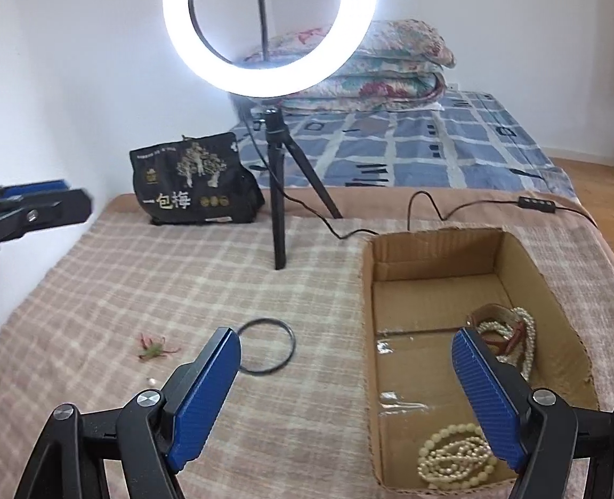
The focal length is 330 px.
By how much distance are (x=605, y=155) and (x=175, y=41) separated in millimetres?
1941

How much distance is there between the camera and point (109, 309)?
0.404 metres

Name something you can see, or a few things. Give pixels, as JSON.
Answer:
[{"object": "pearl necklace", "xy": [531, 333]}, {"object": "coiled bead strand", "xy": [452, 457]}]

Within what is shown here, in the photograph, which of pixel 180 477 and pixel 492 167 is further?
pixel 492 167

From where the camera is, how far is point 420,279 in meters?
0.358

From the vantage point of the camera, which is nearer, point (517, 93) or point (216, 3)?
point (216, 3)

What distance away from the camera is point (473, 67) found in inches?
47.21

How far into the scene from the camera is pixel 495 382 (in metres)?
0.075

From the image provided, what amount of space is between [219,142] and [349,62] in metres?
0.713

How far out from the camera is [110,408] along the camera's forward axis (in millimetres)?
279

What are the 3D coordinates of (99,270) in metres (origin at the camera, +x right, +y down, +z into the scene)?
(-0.361, 0.036, 0.487)

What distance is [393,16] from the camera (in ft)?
3.846

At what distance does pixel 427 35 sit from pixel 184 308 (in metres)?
0.979

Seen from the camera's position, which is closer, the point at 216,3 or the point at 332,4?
the point at 216,3

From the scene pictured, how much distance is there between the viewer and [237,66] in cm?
34.3

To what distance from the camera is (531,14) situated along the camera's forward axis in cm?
92.0

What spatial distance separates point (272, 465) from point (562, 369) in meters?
0.255

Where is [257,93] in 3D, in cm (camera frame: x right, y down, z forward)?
(-6.3, -18.5, 35.7)
